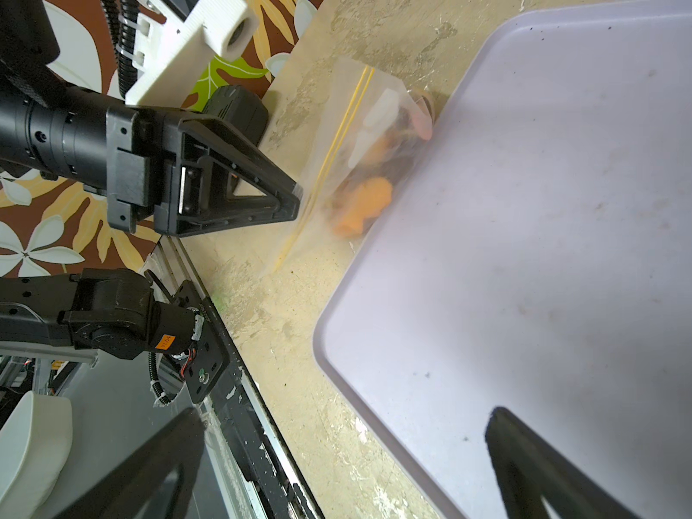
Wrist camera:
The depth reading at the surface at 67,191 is 510 mm.
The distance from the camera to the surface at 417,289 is 263 mm.
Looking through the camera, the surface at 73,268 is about 558 mm away.
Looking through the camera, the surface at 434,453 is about 214 mm away.
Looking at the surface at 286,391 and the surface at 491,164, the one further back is the surface at 286,391.
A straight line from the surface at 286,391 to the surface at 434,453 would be 161 mm long.
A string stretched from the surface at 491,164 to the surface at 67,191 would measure 672 mm.
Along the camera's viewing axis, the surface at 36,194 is 486 mm out.
